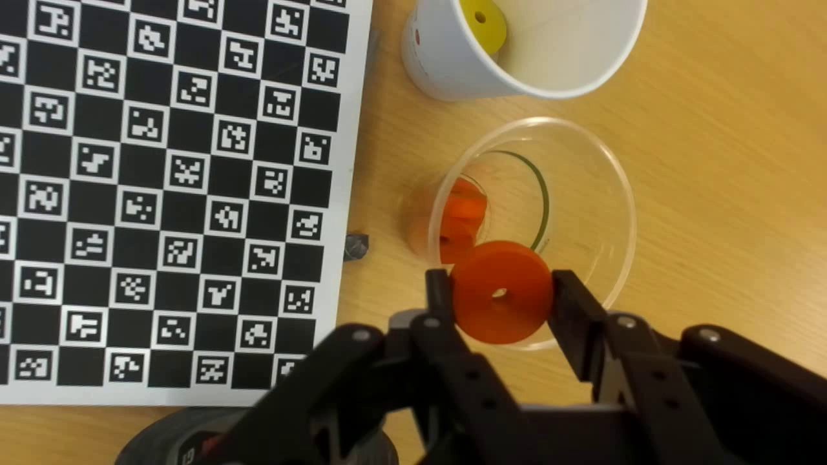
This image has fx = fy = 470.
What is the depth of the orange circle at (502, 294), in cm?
16.0
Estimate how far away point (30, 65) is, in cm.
20.9
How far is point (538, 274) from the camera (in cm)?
15.6
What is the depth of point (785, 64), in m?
0.34
